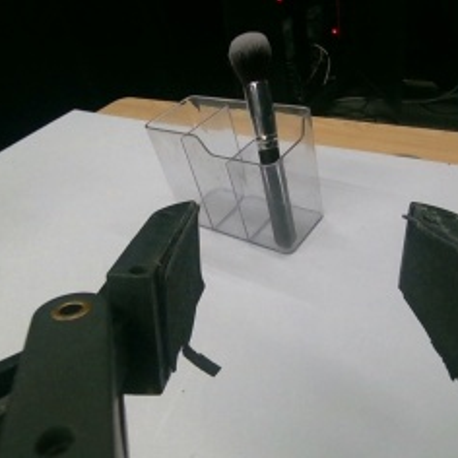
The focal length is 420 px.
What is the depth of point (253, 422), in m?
0.243
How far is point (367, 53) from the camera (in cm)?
175.9
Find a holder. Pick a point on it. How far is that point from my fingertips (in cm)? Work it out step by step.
Where the fingertips would meet: pixel (302, 249), depth ~ 11.2 cm
Holder: pixel (202, 136), depth ~ 34.7 cm
Forward = object depth - fingertip depth = 34.7 - 11.2 = 23.5 cm
Right of the fingertips ~ -6.3 cm
Down from the fingertips ~ -7.9 cm
Total distance = sqrt(forward**2 + right**2 + down**2) = sqrt(23.5**2 + (-6.3)**2 + (-7.9)**2) = 25.6 cm
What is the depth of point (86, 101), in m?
1.341
